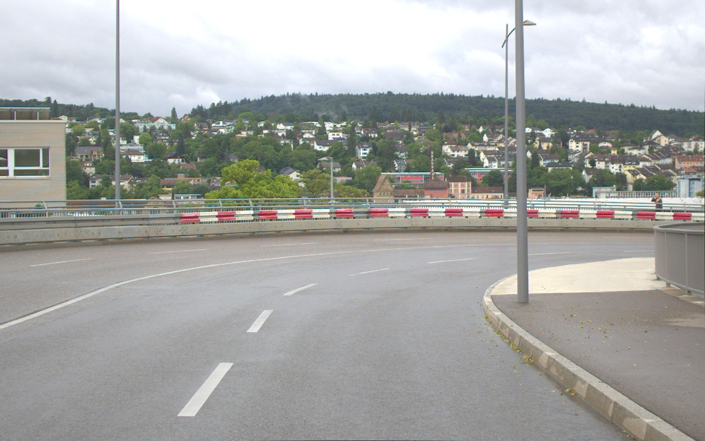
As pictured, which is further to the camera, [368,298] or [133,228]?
[133,228]

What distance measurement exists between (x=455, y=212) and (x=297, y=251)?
632 inches

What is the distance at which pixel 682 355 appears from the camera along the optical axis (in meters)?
11.9

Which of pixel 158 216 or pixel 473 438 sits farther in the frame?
pixel 158 216

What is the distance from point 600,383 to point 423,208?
3886 cm

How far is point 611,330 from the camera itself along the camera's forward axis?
14.3 meters

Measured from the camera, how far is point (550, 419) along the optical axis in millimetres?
9192

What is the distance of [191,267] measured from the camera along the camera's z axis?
2724cm

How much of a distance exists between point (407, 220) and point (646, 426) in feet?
132

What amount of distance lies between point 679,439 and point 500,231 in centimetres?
4353

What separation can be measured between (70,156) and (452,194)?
25.6 metres

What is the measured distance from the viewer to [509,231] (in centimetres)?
5122

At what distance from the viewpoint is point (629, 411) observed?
880cm

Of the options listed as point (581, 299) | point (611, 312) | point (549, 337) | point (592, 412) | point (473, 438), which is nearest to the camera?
point (473, 438)

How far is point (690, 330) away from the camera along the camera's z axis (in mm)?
14139

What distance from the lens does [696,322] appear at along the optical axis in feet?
49.3

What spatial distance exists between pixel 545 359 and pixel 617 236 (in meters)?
38.6

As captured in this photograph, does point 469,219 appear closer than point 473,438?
No

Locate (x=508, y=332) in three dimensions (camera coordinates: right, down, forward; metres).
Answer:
(1.98, 1.45, 15.75)

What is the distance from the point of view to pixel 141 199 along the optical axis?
37902 millimetres

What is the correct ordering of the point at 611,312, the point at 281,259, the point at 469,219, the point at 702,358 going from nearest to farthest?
the point at 702,358 < the point at 611,312 < the point at 281,259 < the point at 469,219

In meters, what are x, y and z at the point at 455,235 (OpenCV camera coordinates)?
(3.89, 0.72, 46.24)

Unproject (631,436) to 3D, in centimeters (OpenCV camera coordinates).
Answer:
(190, 148, 851)
